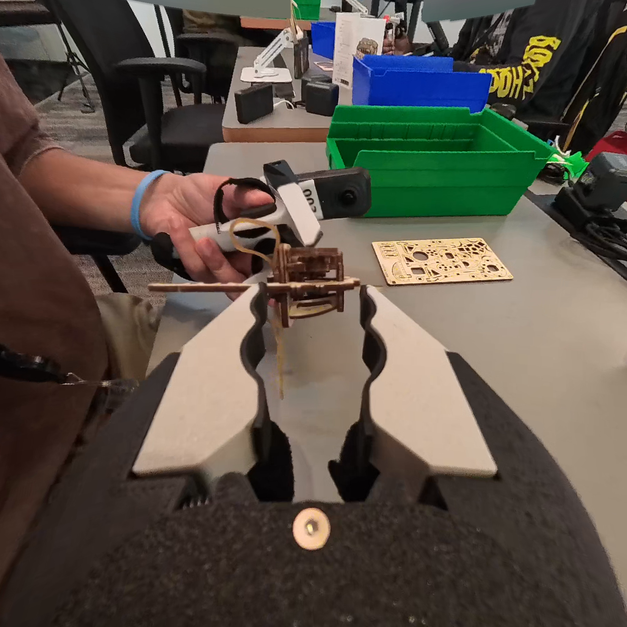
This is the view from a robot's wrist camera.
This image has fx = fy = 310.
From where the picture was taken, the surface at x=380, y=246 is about 0.423 m away.
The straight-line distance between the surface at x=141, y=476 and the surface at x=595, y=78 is 1.543 m.
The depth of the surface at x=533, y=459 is 0.063 m.
